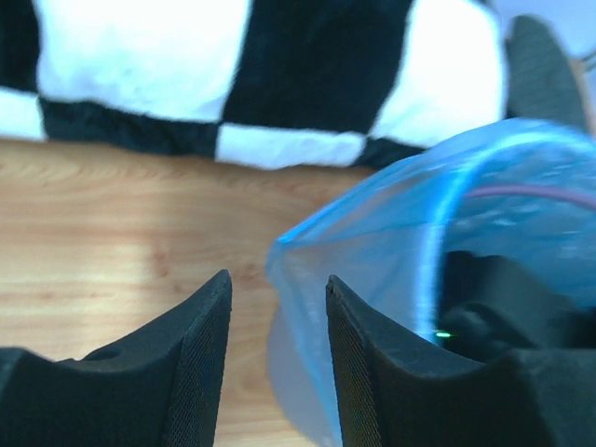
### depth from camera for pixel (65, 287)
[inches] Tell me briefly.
Maybe 13.9 in.

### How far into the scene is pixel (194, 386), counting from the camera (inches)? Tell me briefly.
Approximately 3.4 in.

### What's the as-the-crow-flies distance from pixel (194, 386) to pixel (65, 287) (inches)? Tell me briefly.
Looks like 12.9 in.

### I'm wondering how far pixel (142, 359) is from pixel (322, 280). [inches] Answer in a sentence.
That's roughly 6.6 in.

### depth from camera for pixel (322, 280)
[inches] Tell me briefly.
Somewhere near 9.0 in.

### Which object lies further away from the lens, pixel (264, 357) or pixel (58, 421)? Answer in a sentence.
Pixel (264, 357) is further away.

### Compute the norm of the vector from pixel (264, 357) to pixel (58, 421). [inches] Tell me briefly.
roughly 15.1 in

